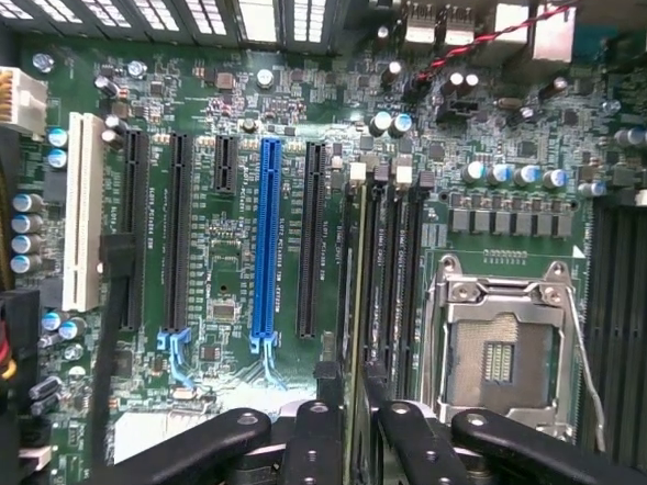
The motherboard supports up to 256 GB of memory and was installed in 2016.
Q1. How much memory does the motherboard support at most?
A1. The motherboard supports up to 256 GB of memory.

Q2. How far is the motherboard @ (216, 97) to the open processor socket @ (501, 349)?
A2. 18.3 cm

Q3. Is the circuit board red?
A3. No, it's green.

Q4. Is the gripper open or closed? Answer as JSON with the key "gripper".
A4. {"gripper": "closed"}

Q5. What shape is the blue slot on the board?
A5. It is a long, narrow rectangle.

